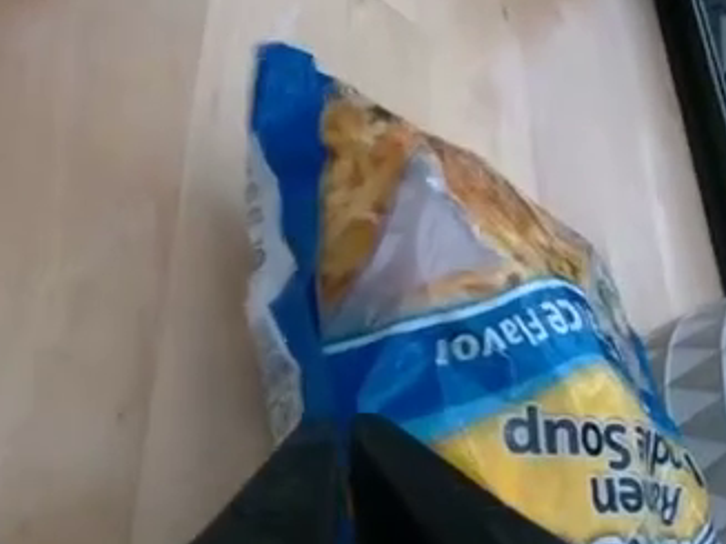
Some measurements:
1. Let me know the depth of pixel (434,74). No need to be exact.
246 millimetres.
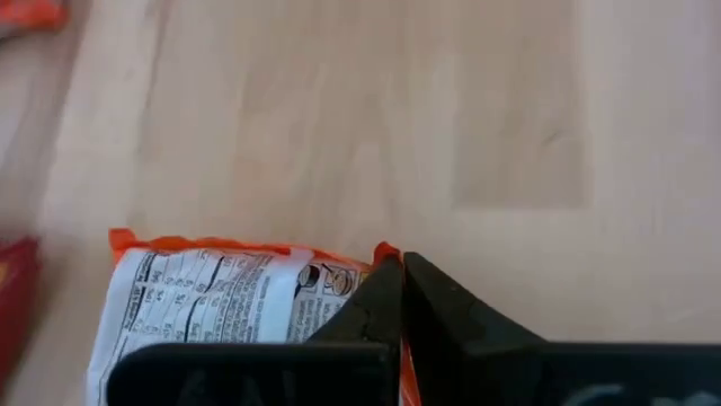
2. Let me know the depth of pixel (54,377). No need to be exact.
145 millimetres.
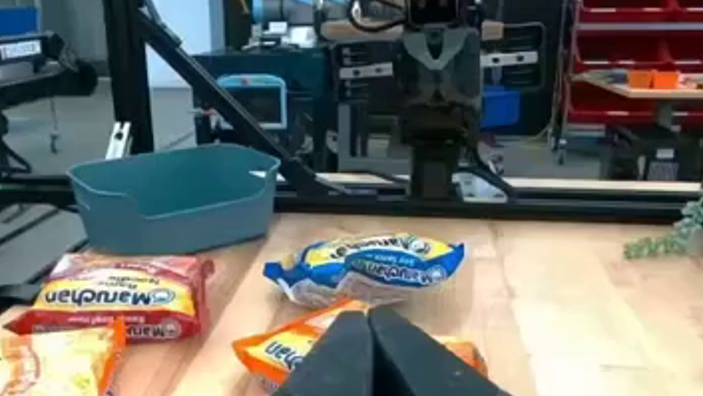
3. Let me know the depth of pixel (636,365). No need to be exact.
450 millimetres.
